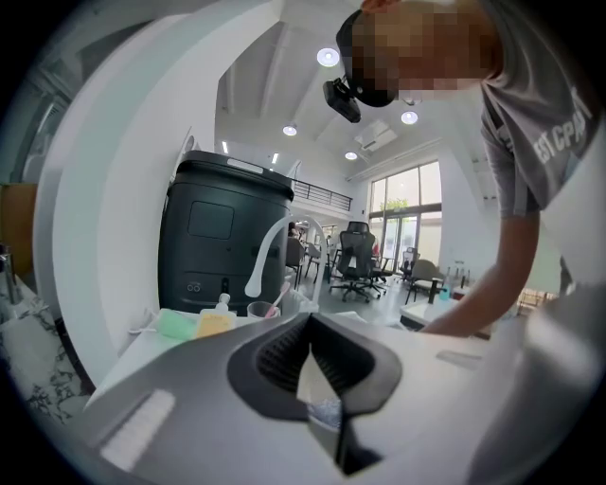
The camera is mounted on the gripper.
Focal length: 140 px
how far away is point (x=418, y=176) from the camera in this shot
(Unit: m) 4.14m
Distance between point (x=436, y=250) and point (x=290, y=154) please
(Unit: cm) 646cm
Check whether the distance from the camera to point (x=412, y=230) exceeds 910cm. nope
